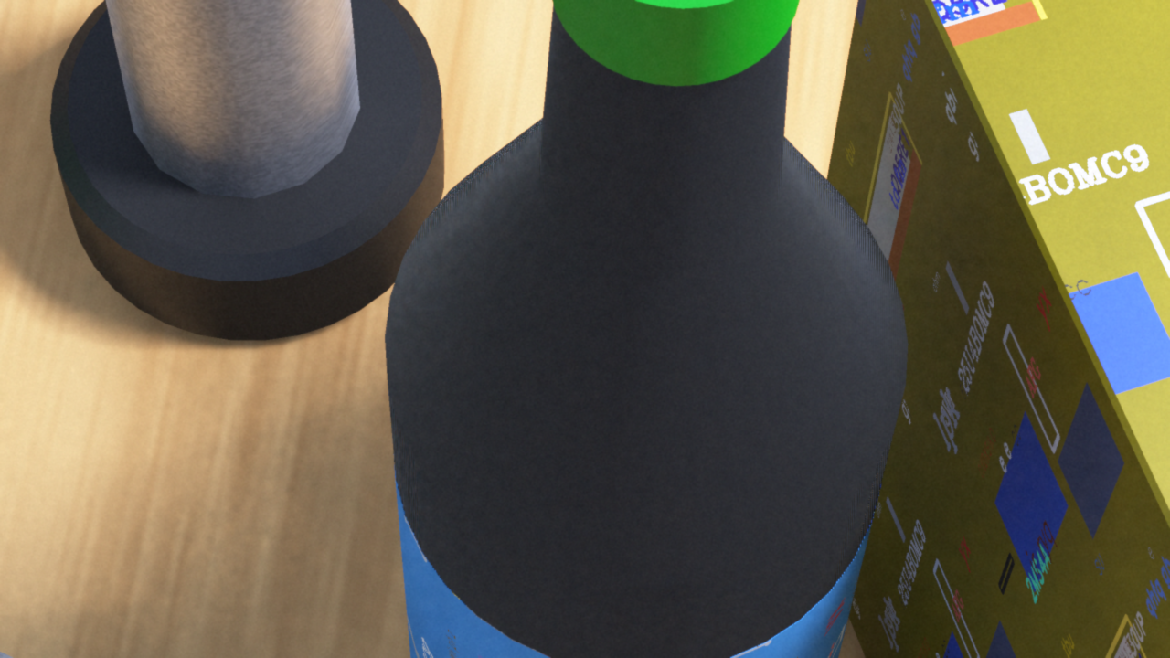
> Which object, the spot at (986, 629) or the spot at (800, 58), has more distance to the camera?
1. the spot at (986, 629)
2. the spot at (800, 58)
2.
> In three-dimensional space, how far apart are the spot at (726, 221) and the spot at (730, 187)? Measure in centimeters.
0.8cm
> Distance, the spot at (986, 629) to the spot at (159, 58)?
1. 12.7cm
2. 18.9cm
2.
> Is the camera closer to the spot at (159, 58) than to the spot at (730, 187)?
1. Yes
2. No
2.
> Next: the spot at (1030, 412) or the spot at (726, 221), which is closer to the camera?
1. the spot at (1030, 412)
2. the spot at (726, 221)
2.
